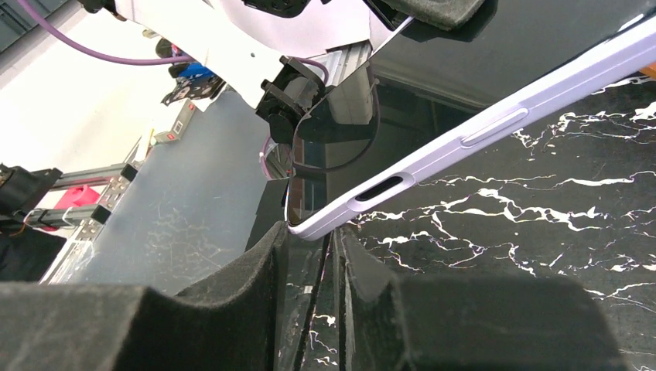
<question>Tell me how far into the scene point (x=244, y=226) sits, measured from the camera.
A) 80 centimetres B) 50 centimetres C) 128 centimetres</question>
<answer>B</answer>
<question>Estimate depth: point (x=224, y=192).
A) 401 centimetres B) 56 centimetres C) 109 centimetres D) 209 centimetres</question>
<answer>B</answer>
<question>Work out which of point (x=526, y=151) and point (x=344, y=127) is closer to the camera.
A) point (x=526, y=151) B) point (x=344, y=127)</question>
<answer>B</answer>
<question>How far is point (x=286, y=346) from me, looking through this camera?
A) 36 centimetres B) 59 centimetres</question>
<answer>A</answer>
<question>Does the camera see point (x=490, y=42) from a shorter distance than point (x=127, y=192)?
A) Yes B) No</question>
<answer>A</answer>
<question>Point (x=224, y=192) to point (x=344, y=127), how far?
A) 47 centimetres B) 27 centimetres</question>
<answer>A</answer>
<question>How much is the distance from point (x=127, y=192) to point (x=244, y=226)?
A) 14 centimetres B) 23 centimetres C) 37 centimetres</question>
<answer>C</answer>
